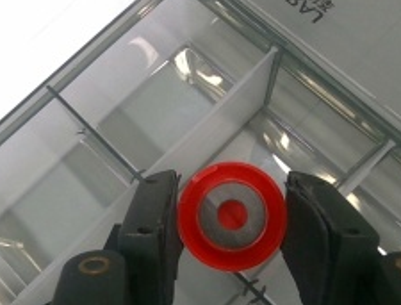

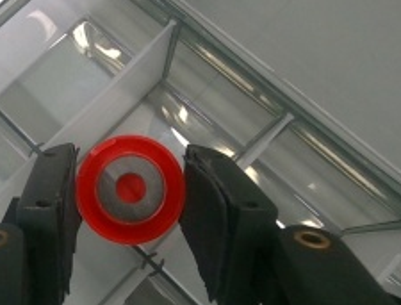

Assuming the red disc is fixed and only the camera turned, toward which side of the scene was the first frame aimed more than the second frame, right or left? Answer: Left
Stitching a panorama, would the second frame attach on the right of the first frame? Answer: Yes
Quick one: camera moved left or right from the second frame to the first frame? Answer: Left
